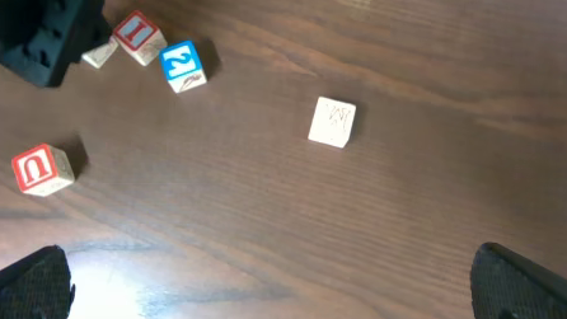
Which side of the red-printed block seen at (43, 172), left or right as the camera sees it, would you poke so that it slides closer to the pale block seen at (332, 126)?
left
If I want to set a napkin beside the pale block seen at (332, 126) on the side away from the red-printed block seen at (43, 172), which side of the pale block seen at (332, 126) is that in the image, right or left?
right
